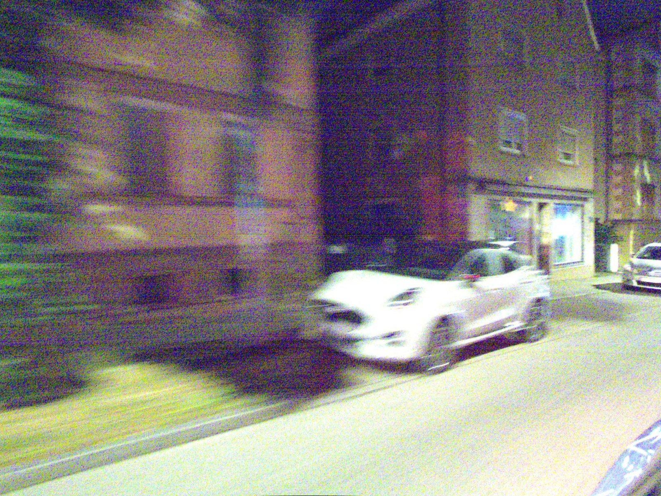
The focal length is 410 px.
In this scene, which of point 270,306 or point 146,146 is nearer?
point 146,146

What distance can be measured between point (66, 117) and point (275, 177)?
4941 millimetres

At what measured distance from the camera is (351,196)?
16527mm

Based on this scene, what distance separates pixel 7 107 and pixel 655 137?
95.1 feet

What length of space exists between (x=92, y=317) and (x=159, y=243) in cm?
148

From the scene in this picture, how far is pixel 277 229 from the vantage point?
26.9ft

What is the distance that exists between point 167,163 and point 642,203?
80.4 ft

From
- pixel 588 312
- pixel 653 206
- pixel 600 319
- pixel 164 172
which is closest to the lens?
pixel 164 172

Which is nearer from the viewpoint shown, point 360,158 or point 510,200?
point 510,200

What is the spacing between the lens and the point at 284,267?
27.1 feet

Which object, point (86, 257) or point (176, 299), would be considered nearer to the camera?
point (86, 257)

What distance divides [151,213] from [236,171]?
178cm

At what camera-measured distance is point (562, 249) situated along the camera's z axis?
56.9 ft

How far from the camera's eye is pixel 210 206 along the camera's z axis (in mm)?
7314

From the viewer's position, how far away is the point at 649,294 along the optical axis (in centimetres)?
1280

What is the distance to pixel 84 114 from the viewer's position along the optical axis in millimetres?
3051

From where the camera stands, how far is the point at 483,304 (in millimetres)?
5545

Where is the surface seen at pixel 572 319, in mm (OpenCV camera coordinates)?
(4764, 1362, 8356)

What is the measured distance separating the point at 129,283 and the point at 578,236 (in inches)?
709

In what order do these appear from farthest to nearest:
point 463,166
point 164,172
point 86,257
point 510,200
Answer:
point 510,200 > point 463,166 > point 164,172 > point 86,257

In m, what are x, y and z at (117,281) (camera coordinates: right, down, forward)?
(-3.34, 0.50, 6.29)

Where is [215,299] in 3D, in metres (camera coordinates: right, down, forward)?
(-2.11, 0.91, 7.37)

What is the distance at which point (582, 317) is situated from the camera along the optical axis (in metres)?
8.61
